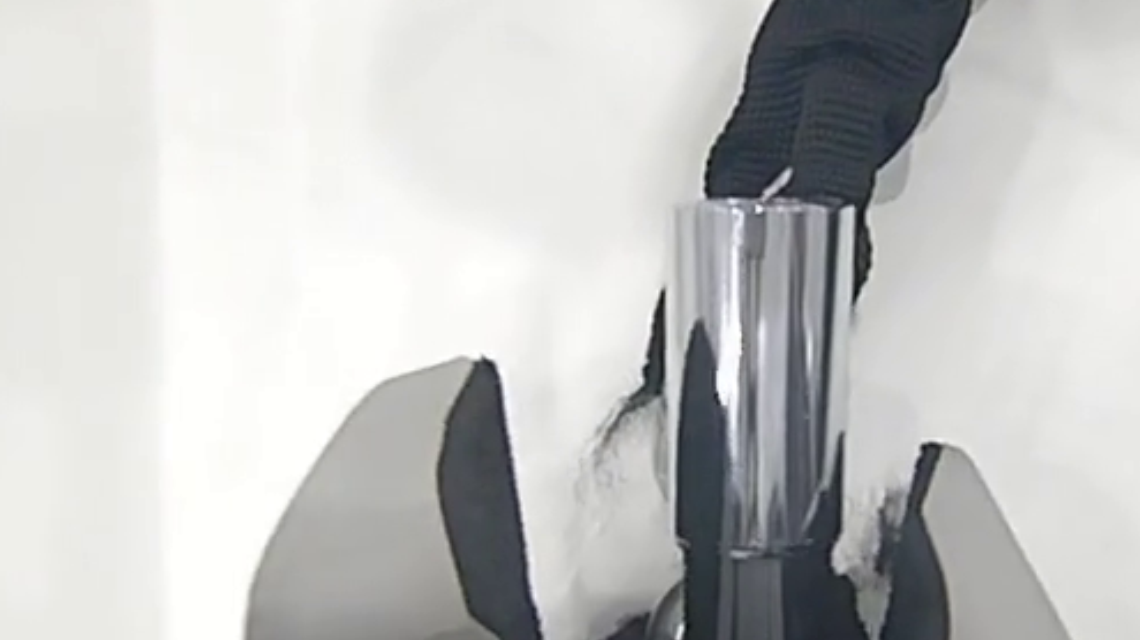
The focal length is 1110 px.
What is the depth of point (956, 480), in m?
0.118
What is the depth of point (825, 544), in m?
0.113
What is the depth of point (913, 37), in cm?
13.7
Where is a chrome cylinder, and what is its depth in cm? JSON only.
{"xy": [754, 270], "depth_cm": 10.9}
